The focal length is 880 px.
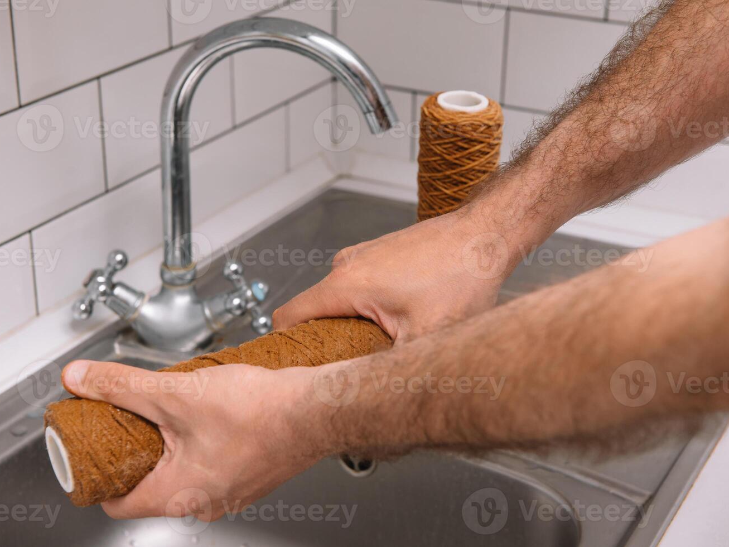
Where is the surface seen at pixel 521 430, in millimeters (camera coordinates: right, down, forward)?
(72, 72, 405)

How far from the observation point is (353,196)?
1112mm

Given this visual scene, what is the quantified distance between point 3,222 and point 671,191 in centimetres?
73

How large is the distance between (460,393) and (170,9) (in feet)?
1.90

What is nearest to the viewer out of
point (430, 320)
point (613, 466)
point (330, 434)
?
point (330, 434)

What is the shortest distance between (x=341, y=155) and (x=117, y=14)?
432mm

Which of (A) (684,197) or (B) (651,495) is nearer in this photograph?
(B) (651,495)

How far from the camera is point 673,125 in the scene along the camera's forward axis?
642mm

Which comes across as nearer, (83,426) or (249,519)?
(83,426)

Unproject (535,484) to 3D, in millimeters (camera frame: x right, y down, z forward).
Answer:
(140, 173, 724)

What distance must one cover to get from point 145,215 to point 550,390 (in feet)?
1.94

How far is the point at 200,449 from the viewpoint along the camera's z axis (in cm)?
50

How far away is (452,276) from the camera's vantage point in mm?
613

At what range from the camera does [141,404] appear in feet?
1.65

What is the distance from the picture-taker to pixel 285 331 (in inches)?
22.5

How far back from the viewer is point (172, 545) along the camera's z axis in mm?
759

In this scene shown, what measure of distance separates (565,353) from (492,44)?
73cm

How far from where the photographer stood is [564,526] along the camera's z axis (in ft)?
2.29

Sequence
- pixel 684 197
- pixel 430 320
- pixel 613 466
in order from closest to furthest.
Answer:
pixel 430 320 → pixel 613 466 → pixel 684 197

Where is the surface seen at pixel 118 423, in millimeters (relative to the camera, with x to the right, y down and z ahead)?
(-138, 84, 496)

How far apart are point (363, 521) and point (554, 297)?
1.37 feet

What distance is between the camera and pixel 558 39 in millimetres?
1003

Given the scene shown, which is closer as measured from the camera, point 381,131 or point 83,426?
point 83,426
